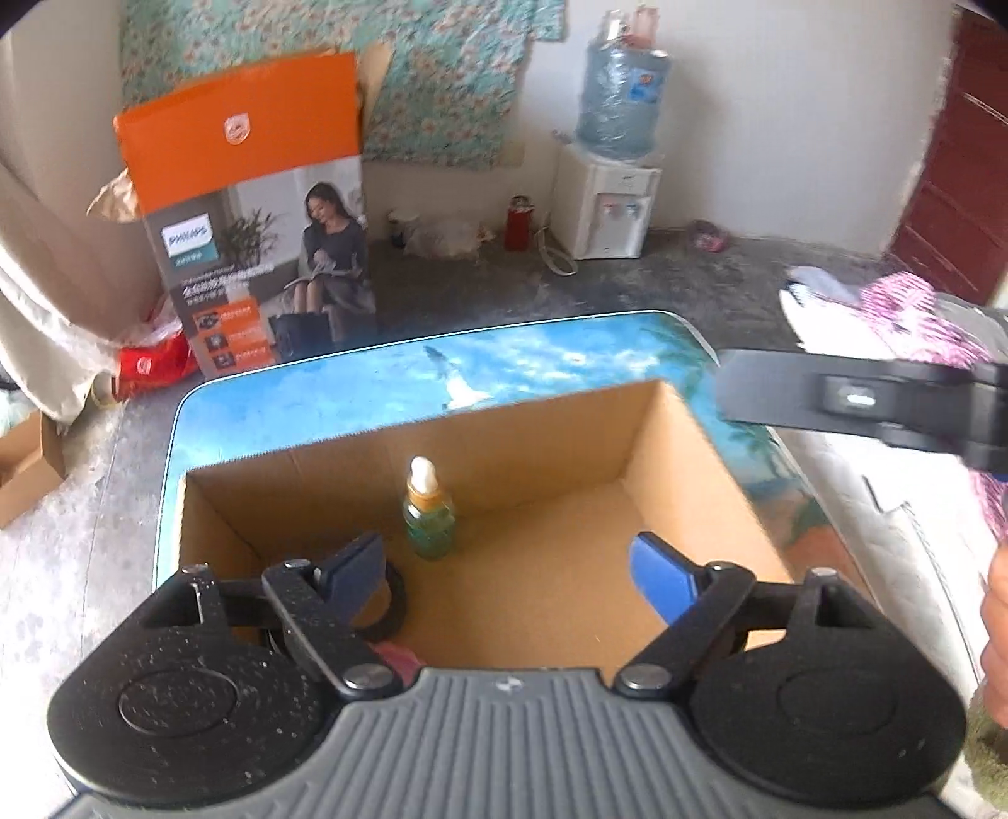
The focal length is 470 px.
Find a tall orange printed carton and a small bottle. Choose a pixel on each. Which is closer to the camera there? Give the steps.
Tall orange printed carton: at (252, 252), depth ≈ 79.0 cm
Small bottle: at (430, 520), depth ≈ 29.4 cm
Depths: 29.4 < 79.0
Answer: small bottle
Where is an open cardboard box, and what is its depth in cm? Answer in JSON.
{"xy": [693, 454], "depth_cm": 29.5}
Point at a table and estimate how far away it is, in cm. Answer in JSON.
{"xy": [315, 410], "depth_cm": 42.0}
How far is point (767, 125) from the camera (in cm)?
140.2
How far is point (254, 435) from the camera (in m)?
0.393
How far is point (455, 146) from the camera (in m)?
1.321
